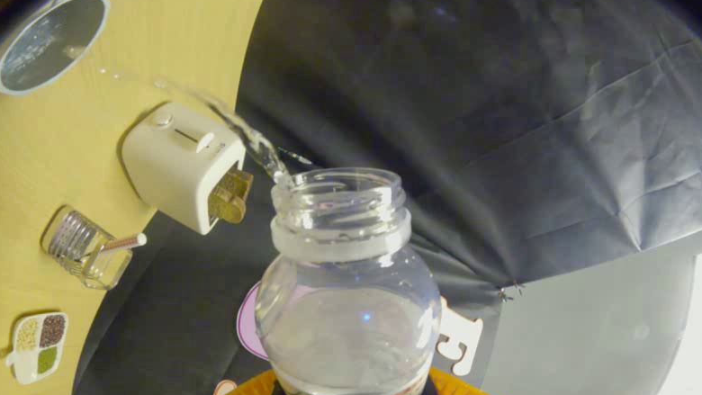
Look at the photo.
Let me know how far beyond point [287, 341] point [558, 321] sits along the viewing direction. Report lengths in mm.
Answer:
957 millimetres
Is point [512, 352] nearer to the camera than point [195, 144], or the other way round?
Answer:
point [195, 144]
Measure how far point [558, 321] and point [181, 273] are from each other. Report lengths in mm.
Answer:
1568 millimetres
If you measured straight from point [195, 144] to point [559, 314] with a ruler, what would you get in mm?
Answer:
1563 millimetres
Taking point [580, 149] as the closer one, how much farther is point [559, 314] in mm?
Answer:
461 millimetres
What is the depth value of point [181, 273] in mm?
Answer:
696 millimetres
